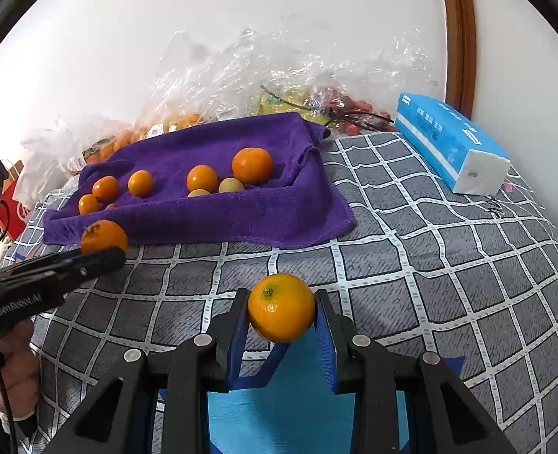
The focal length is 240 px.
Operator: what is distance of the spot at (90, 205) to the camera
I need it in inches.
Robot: roughly 9.1 inches
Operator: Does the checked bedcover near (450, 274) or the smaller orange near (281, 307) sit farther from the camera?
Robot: the checked bedcover
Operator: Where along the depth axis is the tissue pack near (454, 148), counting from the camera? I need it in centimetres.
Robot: roughly 17.5 centimetres
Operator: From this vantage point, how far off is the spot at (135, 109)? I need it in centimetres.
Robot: roughly 44.1 centimetres
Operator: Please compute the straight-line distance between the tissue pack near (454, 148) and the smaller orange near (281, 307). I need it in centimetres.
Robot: roughly 22.0 centimetres
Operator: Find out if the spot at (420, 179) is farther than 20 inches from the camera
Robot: no
